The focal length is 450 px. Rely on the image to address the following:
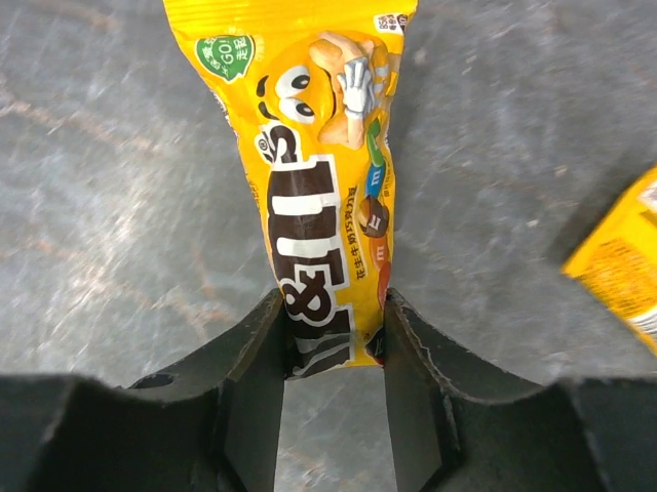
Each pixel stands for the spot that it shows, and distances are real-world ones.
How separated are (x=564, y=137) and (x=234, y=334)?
6.02 inches

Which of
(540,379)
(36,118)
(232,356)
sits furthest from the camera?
(540,379)

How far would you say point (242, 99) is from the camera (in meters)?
0.11

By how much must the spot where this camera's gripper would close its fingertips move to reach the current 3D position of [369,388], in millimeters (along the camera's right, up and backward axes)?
(14, -40, -26)

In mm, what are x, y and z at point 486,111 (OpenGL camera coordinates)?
(62, 53, -173)

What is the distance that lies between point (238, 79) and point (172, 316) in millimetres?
96

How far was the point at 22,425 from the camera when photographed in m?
0.03

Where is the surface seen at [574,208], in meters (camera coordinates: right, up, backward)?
(0.101, 0.015, -0.179)

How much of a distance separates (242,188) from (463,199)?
8.6 centimetres

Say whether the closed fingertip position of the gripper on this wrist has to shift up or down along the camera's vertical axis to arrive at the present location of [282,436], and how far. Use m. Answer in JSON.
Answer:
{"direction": "down", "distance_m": 0.057}

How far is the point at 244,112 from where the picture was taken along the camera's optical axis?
0.365ft

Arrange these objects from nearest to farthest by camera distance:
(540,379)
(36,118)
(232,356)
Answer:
1. (232,356)
2. (36,118)
3. (540,379)

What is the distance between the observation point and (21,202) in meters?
0.16

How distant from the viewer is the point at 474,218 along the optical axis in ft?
0.57

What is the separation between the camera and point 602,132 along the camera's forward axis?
17.8 cm

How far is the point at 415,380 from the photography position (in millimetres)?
78

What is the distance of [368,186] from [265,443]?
0.07 meters

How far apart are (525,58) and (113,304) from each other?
0.18 metres

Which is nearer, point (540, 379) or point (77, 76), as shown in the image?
point (77, 76)

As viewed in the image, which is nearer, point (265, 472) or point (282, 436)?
point (265, 472)

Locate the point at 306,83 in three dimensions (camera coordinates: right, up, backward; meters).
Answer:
(-0.005, 0.040, -0.108)

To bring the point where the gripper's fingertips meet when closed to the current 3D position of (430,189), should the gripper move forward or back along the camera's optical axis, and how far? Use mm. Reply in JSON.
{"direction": "forward", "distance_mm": 23}

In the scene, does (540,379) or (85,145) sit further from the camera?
(540,379)

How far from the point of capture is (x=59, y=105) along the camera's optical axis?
159 millimetres

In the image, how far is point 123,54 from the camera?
6.29 inches

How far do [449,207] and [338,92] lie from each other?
0.269 ft

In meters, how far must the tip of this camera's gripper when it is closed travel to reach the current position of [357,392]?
0.05
